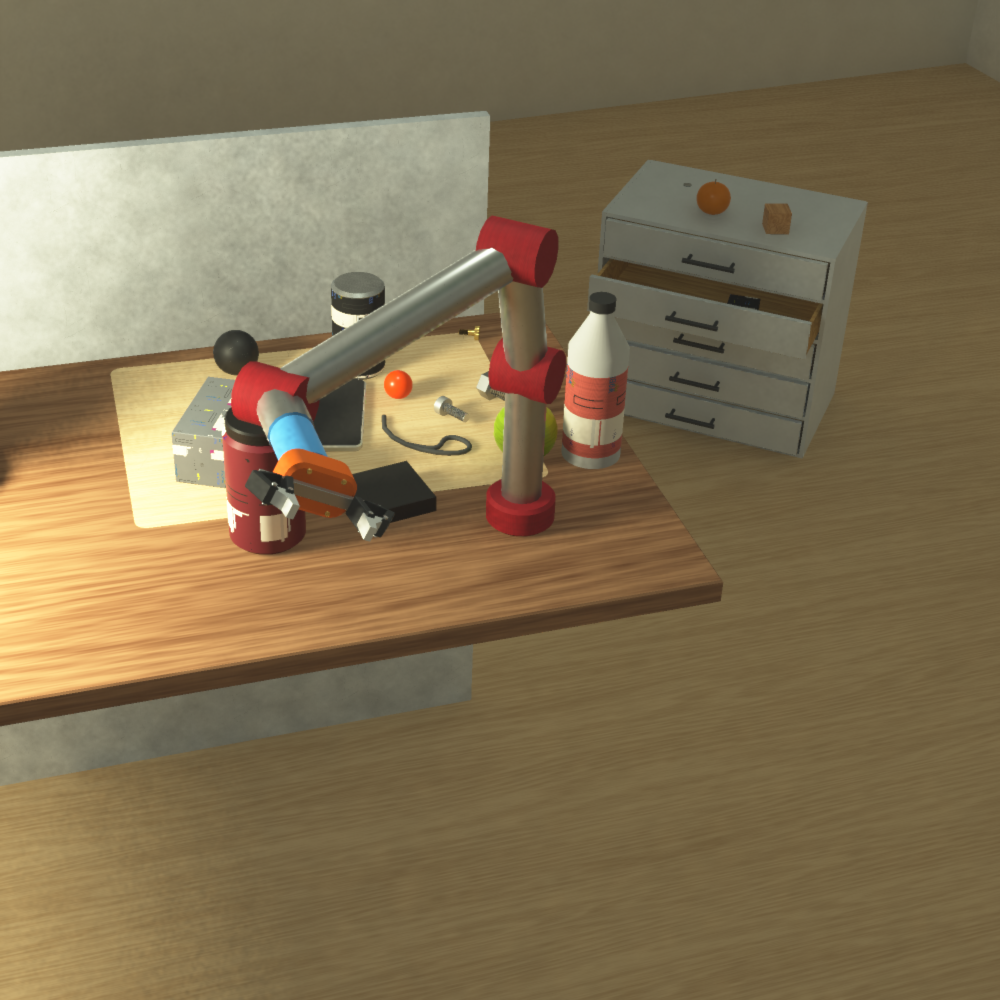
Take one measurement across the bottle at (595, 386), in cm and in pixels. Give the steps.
Actual size ≈ 21.3 cm
Endpoints: (590, 468), (603, 292)
Size in pixels = sqrt((603 - 590)^2 + (468 - 292)^2) = 176 px
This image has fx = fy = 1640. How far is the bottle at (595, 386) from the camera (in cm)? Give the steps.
Distance from the camera = focal length * actual size / size in pixels = 1640 * 21.3 / 176 = 198.5 cm
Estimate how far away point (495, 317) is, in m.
2.21
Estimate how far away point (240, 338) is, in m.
2.03
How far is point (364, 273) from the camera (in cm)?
204.1
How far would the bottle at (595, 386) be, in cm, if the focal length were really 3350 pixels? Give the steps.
Distance from the camera = focal length * actual size / size in pixels = 3350 * 21.3 / 176 = 405.4 cm
